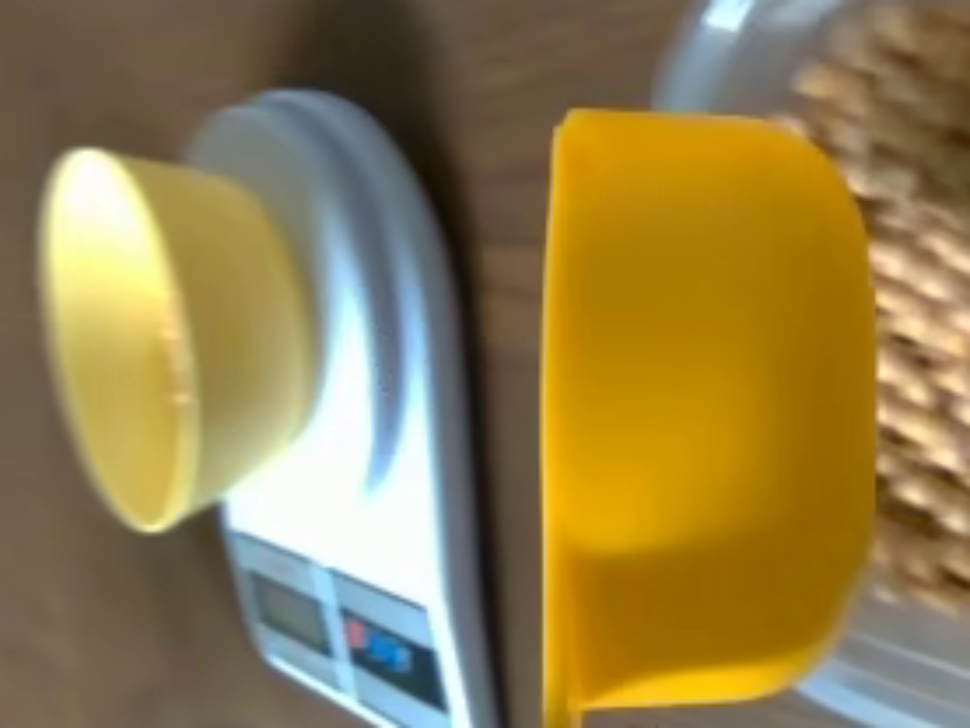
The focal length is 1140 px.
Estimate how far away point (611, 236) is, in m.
0.101
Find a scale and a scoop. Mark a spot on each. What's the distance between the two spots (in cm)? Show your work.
Scale: at (348, 519), depth ≈ 37.6 cm
Scoop: at (705, 341), depth ≈ 10.1 cm
Gap in the image plane ≈ 8.1 cm
Depth gap = 37.6 − 10.1 = 27.5 cm
Total distance = √(gap in the image plane² + depth gap²) = √(8.1² + 27.5²) = 28.7 cm
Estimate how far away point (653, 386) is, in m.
0.099
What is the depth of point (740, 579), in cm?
10.1
